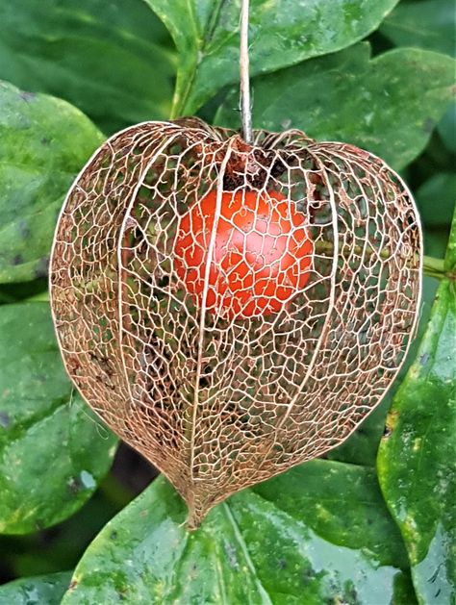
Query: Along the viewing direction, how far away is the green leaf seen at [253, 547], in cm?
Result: 17 cm
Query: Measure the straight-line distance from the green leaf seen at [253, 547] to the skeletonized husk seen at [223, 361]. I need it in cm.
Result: 4 cm
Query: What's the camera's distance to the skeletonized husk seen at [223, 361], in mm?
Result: 145 mm
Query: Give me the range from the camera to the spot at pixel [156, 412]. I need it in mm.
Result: 149 mm
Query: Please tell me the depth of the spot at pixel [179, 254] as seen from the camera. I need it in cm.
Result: 15 cm
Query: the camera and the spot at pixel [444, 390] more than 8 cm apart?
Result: Yep
